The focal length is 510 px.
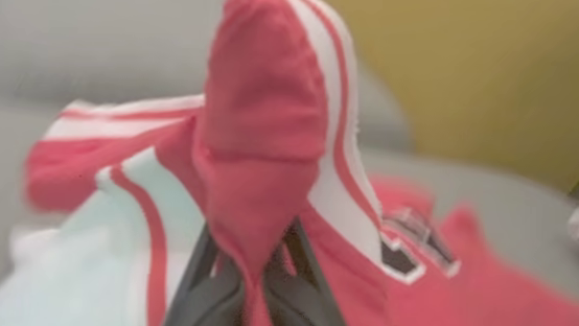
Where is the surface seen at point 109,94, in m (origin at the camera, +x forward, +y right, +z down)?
(0.486, -0.175, -0.067)

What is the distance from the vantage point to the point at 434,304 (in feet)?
0.90

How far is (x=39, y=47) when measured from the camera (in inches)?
18.71

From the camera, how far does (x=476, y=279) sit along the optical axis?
31.8 centimetres

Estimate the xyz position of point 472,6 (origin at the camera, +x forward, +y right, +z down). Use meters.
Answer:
(0.753, 0.260, -0.223)

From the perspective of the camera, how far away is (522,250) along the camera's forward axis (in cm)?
41.1

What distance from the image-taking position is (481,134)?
73.8 centimetres

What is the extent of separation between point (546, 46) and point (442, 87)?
0.14m

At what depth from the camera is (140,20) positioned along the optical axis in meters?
0.57

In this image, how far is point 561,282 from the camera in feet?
1.28

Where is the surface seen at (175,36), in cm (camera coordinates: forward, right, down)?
(57.7, -13.1, -14.5)

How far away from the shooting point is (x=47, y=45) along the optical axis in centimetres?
48.0

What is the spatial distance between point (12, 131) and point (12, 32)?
0.26 metres

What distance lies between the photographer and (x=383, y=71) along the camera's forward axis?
871mm

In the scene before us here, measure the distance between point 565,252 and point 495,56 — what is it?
347mm
